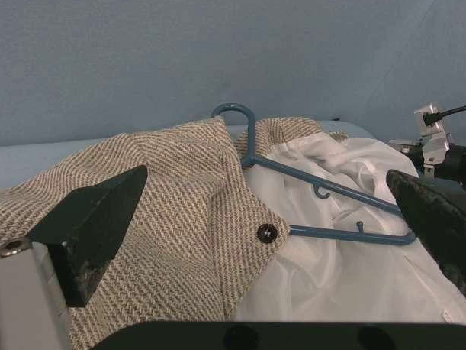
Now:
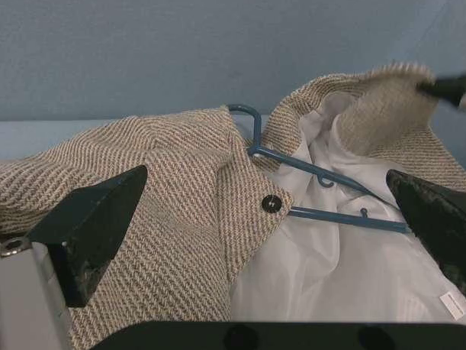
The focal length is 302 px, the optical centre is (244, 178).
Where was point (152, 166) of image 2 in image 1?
[143, 197]
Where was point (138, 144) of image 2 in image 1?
hidden
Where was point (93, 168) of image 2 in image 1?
hidden
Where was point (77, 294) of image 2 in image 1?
on the gripper
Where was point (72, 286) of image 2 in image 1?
on the gripper
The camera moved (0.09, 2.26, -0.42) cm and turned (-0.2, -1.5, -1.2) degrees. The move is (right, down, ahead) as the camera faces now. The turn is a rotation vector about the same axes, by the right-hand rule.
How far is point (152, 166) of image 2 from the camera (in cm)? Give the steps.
Match in image 1: (143, 197)
Lens distortion: small
Without the rotation = (143, 197) rotated by (0.2, 1.5, 1.2) degrees = (151, 194)
Parallax in y = 194 - 166 = 28 px
Pixels from centre = 194 - 178 = 16 px
Depth = (focal length × move down - pixels from centre × move ahead) / parallax = (302 × 2.26 - 16 × (-0.42)) / 28 = (682.52 - (-6.72)) / 28 = 689.24 / 28 = 24.6 cm
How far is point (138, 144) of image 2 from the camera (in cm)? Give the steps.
Match in image 1: hidden, so can't triangulate
Depth ≈ 27.9 cm
